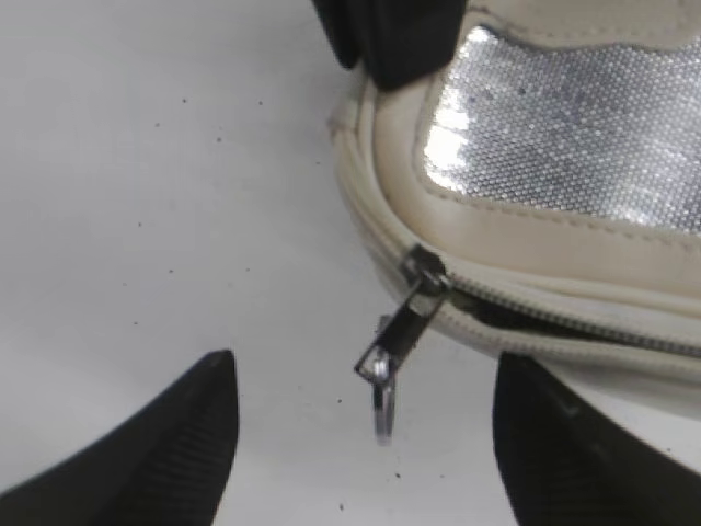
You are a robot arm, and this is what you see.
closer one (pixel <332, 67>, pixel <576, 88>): pixel <576, 88>
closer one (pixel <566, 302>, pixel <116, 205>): pixel <566, 302>
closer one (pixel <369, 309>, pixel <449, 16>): pixel <449, 16>
